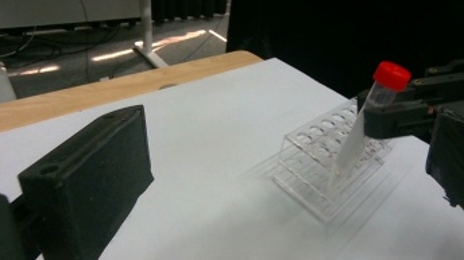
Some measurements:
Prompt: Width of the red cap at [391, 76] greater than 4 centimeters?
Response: No.

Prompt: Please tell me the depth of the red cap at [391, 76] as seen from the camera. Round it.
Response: ~19 centimeters.

